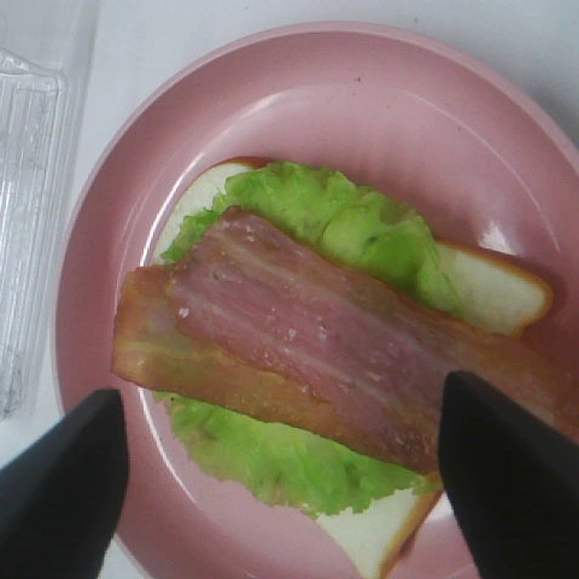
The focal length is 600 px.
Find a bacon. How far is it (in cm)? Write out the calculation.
Location: (313, 334)
Edge pixels: (132, 279), (575, 416)
Apparent size = sqrt((575 - 132)**2 + (416 - 279)**2) = 464 px
True size ~ 15.3 cm
Depth = focal length * true size / apparent size = 600 * 15.3 / 464 = 19.8 cm
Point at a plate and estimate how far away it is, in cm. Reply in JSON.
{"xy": [380, 103], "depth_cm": 20.7}
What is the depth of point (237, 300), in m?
0.205
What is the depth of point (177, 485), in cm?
24.4
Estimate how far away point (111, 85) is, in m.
0.276
